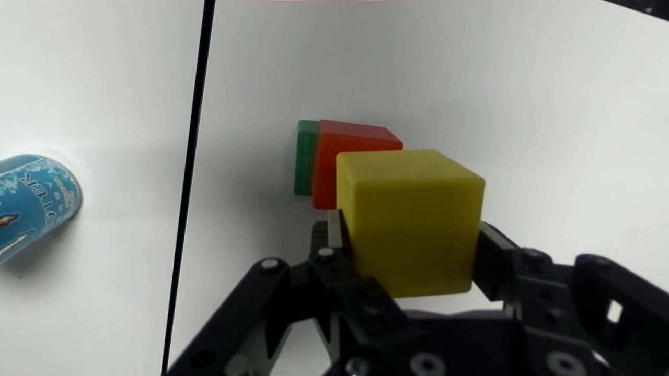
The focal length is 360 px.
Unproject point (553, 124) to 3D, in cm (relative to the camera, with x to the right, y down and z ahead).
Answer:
(19.7, -5.6, 31.5)

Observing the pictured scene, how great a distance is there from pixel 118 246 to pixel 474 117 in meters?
0.345

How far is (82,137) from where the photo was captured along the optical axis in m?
0.299

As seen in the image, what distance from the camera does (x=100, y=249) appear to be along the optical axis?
337 mm

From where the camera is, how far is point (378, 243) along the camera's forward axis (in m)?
0.141

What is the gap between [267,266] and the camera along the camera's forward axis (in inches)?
4.54

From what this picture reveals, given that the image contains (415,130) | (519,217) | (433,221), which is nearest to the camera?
(433,221)

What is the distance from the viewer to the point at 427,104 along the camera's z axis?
0.303 metres

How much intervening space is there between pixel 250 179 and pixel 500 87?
22.9cm

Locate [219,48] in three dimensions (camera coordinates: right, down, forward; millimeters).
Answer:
(-86, -108, 279)

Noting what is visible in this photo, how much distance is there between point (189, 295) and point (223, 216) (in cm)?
9.7

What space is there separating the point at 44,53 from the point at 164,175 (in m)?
0.125

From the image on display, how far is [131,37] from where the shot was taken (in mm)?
274

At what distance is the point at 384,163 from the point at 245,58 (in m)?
0.177

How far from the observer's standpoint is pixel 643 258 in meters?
0.373

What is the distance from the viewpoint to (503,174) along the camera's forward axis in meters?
0.330

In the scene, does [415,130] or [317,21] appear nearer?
[317,21]

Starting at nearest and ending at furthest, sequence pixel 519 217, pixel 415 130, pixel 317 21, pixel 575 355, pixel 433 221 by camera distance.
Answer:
pixel 575 355, pixel 433 221, pixel 317 21, pixel 415 130, pixel 519 217

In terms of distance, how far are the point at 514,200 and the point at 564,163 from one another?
0.177 ft

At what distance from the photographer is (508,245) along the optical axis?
133mm

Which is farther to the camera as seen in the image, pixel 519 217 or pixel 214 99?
pixel 519 217

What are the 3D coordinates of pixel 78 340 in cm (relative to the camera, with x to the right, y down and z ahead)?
(-26.2, 16.0, 37.3)

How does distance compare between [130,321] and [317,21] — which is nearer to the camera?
[317,21]
